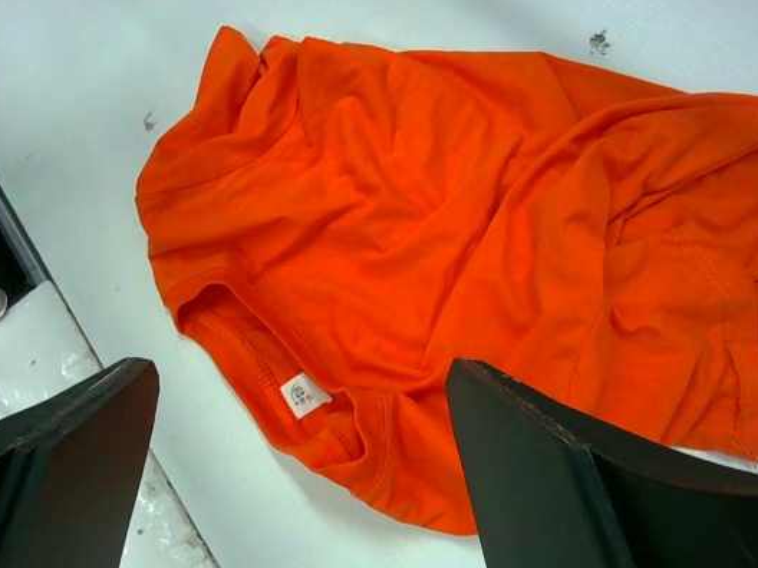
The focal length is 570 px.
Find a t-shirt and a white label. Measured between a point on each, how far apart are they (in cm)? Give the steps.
T-shirt: at (369, 215), depth ≈ 39.2 cm
White label: at (302, 393), depth ≈ 38.6 cm
Offset across the image ≈ 13.1 cm
Depth offset = 39.2 − 38.6 = 0.6 cm
Total distance = √(offset across the image² + depth offset²) = √(13.1² + 0.6²) = 13.1 cm
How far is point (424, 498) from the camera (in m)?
0.336
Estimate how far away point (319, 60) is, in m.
0.402
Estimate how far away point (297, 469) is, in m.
0.375
